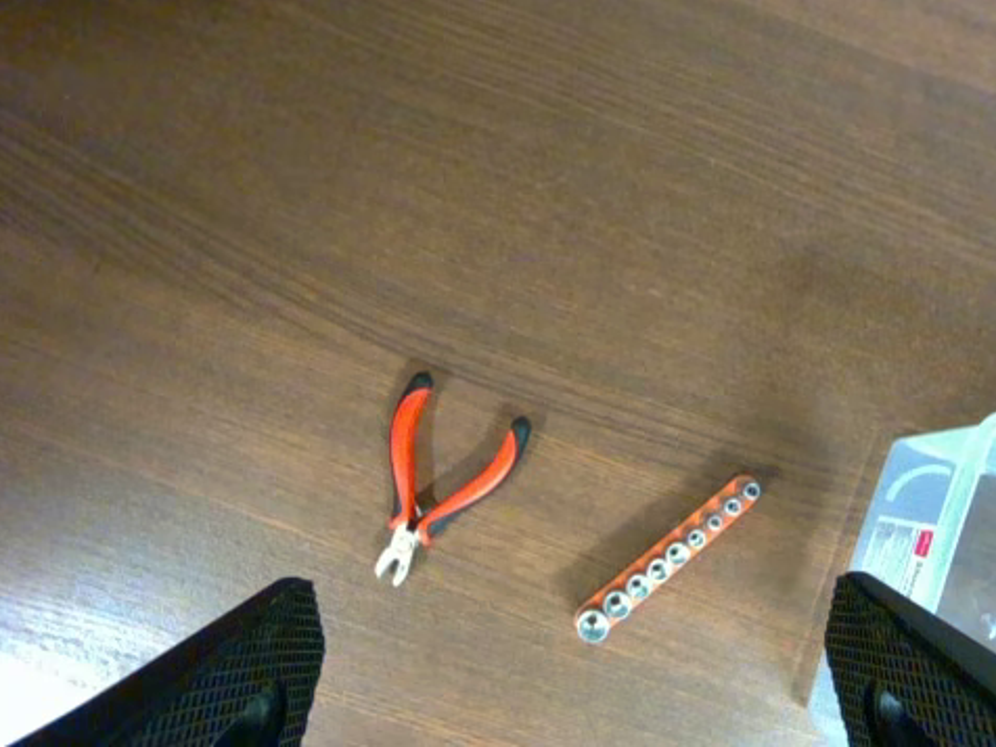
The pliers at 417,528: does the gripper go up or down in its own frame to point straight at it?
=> down
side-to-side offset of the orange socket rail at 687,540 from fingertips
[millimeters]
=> right: 57 mm
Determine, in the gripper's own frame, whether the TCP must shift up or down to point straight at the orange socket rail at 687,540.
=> down
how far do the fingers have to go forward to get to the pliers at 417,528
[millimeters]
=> ~212 mm
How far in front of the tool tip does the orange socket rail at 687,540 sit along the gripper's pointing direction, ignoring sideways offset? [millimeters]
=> ~214 mm
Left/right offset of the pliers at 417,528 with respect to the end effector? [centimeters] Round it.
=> left: 8 cm
